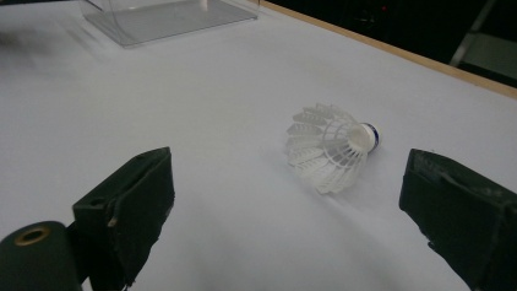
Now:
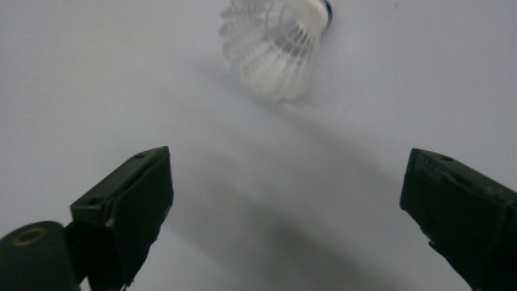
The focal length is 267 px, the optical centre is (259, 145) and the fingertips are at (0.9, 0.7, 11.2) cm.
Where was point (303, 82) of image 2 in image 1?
[348, 183]
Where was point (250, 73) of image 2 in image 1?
[303, 168]
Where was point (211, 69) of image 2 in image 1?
[272, 160]
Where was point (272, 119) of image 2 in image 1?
[316, 207]
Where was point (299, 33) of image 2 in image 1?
[349, 150]
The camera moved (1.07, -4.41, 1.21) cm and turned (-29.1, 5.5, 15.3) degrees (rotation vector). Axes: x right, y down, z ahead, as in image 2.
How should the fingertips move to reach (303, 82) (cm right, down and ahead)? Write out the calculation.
In image 1: (348, 183)
Lens distortion: small
With the camera's turn undone = (348, 183) rotated by (29.1, -5.5, -15.3) degrees = (314, 21)
Shift in y = 21 - 82 = -61 px
Pixels from centre = 21 - 145 = -124 px
Depth = (focal length * move down - pixels from centre * move ahead) / shift = (267 * (-4.41) - (-124) * 1.21) / (-61) = (-1177.47 - (-150.04)) / (-61) = -1027.43 / (-61) = 16.8 cm
Right of the camera = (x - centre x) * depth / focal length = (303 - 259) * 16.8 / 267 = 2.8 cm
Down from the camera = (y - centre y) * depth / focal length = (82 - 145) * 16.8 / 267 = -4.0 cm
Offset = (right, down, depth) - fingertips = (2.8, -4.0, 16.8) - (0.9, 0.7, 11.2) = (1.9, -4.7, 5.6) cm
Between the fingers? no
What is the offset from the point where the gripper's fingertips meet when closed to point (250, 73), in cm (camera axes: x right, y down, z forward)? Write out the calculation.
In image 1: (303, 168)
Lens distortion: small
With the camera's turn undone = (303, 168) rotated by (29.1, -5.5, -15.3) degrees = (265, 17)
Shift in y = 17 - 73 = -56 px
Pixels from centre = 17 - 145 = -128 px
Depth = (focal length * move down - pixels from centre * move ahead) / shift = (267 * (-4.41) - (-128) * 1.21) / (-56) = (-1177.47 - (-154.88)) / (-56) = -1022.59 / (-56) = 18.3 cm
Right of the camera = (x - centre x) * depth / focal length = (250 - 259) * 18.3 / 267 = -0.6 cm
Down from the camera = (y - centre y) * depth / focal length = (73 - 145) * 18.3 / 267 = -4.9 cm
Offset = (right, down, depth) - fingertips = (-0.6, -4.9, 18.3) - (0.9, 0.7, 11.2) = (-1.5, -5.6, 7.1) cm
Between the fingers? no
